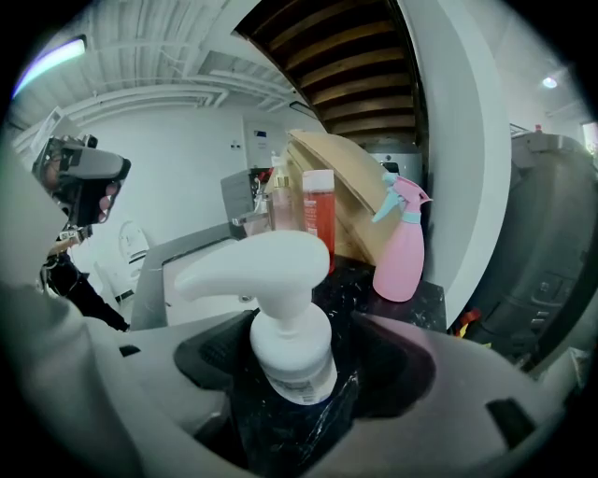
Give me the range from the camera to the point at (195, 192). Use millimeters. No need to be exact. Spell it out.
one thousand eight hundred eight millimetres

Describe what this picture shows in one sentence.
A fisheye view from a gripper shows a white pump bottle between its jaws, with a pink spray bottle, a red bottle and other containers on a dark counter in a white-walled room.

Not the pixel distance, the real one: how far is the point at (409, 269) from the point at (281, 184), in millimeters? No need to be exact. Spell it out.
three hundred twenty-four millimetres

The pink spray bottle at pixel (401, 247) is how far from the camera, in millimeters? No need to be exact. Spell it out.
one hundred ninety-six millimetres

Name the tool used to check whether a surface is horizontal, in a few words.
A spirit level.

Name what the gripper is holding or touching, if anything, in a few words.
Possibly a white pump bottle, between its jaws.

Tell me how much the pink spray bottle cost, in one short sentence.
I can't tell its price from the photo.

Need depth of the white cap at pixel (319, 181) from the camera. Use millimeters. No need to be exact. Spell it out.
two hundred twenty-six millimetres

